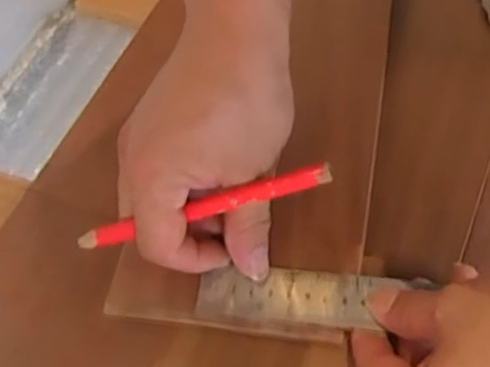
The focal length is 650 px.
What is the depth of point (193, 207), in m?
0.329
